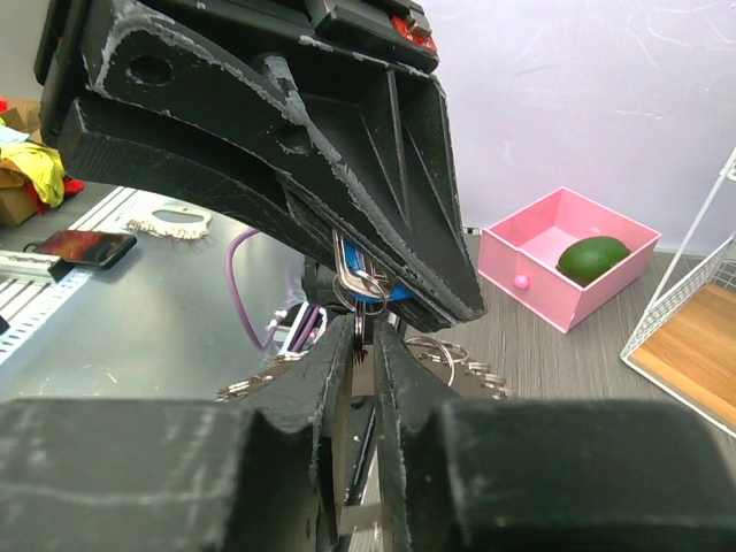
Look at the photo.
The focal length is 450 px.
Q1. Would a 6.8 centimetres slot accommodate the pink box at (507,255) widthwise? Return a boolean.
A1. False

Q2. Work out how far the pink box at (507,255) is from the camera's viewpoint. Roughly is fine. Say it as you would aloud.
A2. Fifty-seven centimetres.

